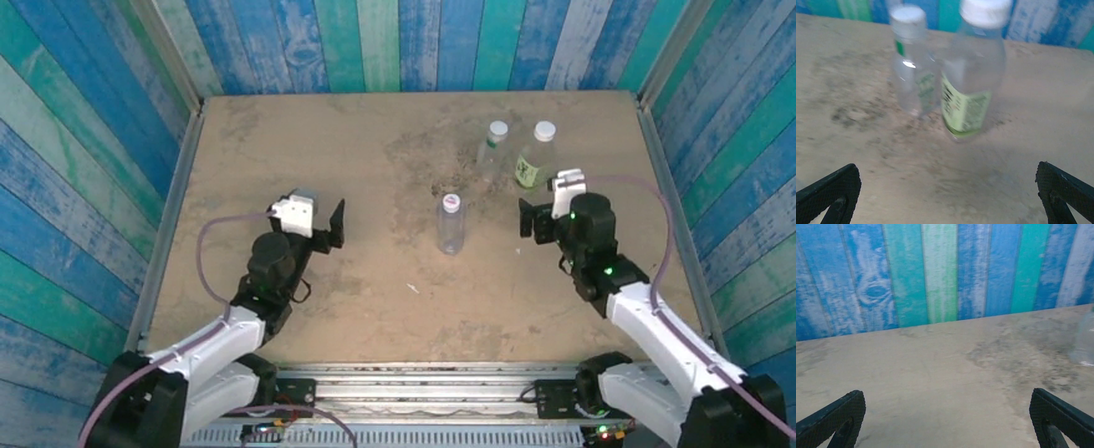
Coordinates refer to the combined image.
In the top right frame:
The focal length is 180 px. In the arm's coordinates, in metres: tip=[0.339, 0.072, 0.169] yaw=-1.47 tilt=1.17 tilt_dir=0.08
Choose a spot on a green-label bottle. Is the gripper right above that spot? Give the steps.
Green-label bottle: pixel (969, 100)
Where the gripper would land: (940, 221)
Error right in the picture ≈ 0.026 m
Error up in the picture ≈ 0.099 m
Picture right, in the arm's axes = (cos(yaw), sin(yaw)) = (cos(-1.47), sin(-1.47)) = (0.101, -0.995)
Picture up, in the arm's axes = (-sin(yaw), cos(yaw)) = (0.995, 0.101)
Move = error right * picture right + error up * picture up = 0.026 * (0.101, -0.995) + 0.099 * (0.995, 0.101) = (0.101, -0.016) m
Target = tip + move = (0.339, 0.072) + (0.101, -0.016) = (0.440, 0.056) m
Distance to move = sqrt(0.101^2 + (-0.016)^2) = 0.102 m
Lined up (within 0.02 m)? 0.102 >= 0.02, so no
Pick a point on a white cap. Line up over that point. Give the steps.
White cap: pixel (907, 15)
Where the gripper would land: (940, 221)
Error right in the picture ≈ -0.045 m
Error up in the picture ≈ 0.173 m
Picture right, in the arm's axes = (cos(yaw), sin(yaw)) = (cos(-1.47), sin(-1.47)) = (0.101, -0.995)
Picture up, in the arm's axes = (-sin(yaw), cos(yaw)) = (0.995, 0.101)
Move = error right * picture right + error up * picture up = -0.045 * (0.101, -0.995) + 0.173 * (0.995, 0.101) = (0.168, 0.062) m
Target = tip + move = (0.339, 0.072) + (0.168, 0.062) = (0.507, 0.134) m
Distance to move = sqrt(0.168^2 + 0.062^2) = 0.179 m
Lined up to begin with (within 0.02 m)? 0.179 >= 0.02, so no
